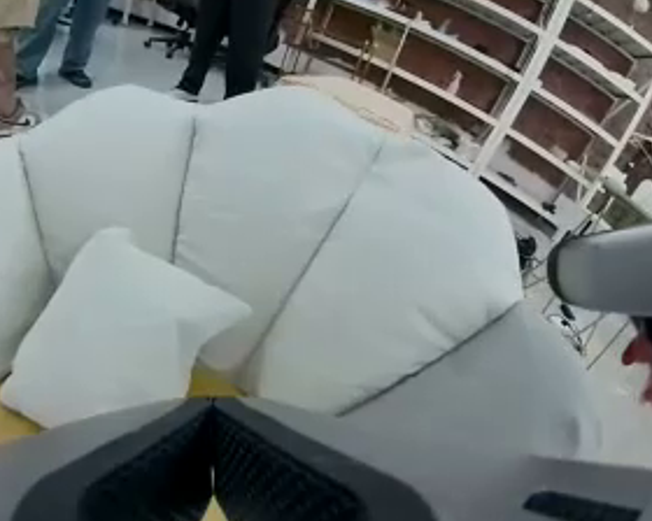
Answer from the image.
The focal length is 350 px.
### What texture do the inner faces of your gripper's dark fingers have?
Fine ridges or bumps

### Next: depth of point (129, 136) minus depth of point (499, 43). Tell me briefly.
I'd say -263.0 centimetres.

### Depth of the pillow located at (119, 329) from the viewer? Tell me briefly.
That's 28.6 centimetres.

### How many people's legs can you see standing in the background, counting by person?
Three people are standing in the background.

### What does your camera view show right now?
A white padded sofa with a loose cushion is in front of my gripper, with people standing behind it and tall metal-framed shelves at the back of the room.

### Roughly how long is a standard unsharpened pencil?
About 19 centimetres

